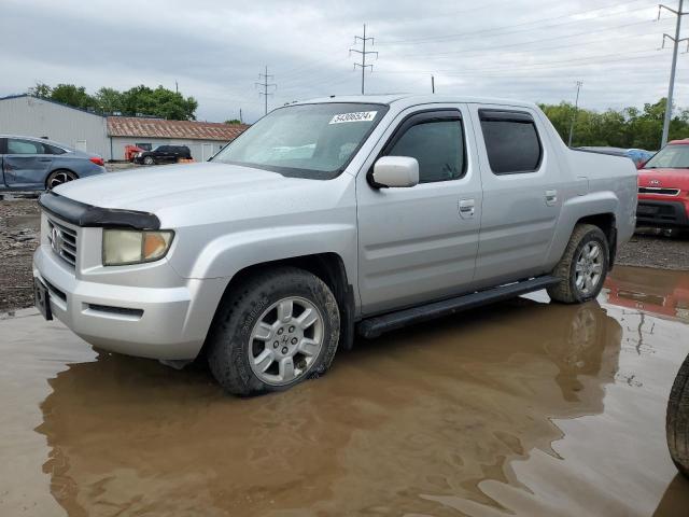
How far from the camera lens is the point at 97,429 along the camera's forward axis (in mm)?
3057

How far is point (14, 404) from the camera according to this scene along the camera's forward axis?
10.8ft

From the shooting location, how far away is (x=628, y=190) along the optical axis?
5.85 m

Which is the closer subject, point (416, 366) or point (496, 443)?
point (496, 443)

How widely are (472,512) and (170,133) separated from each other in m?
59.1

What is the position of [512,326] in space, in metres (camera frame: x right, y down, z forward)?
(1.40, 0.57, 4.96)

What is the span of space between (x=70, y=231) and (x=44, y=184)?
36.6 feet

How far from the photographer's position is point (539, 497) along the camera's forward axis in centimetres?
254

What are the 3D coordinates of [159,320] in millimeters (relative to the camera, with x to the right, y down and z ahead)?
(-915, 307, 2961)

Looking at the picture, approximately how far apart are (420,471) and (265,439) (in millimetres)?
784

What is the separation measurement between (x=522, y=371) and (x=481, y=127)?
1836 millimetres

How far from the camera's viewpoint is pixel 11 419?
312cm

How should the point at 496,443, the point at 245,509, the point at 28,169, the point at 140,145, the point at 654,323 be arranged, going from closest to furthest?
the point at 245,509 < the point at 496,443 < the point at 654,323 < the point at 28,169 < the point at 140,145

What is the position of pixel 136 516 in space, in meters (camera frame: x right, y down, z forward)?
(-0.82, 1.01, 2.34)

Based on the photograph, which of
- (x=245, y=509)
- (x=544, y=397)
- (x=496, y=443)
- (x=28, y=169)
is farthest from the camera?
(x=28, y=169)

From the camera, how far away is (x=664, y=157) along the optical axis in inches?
420

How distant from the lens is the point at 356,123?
4.03 m

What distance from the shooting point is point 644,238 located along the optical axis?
10.1 meters

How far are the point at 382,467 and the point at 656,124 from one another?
69697 millimetres

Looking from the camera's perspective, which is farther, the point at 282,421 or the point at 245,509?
the point at 282,421

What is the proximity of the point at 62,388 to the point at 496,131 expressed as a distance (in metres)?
3.54

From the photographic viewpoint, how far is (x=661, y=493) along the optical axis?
2.60m

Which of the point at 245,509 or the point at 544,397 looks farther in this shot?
the point at 544,397
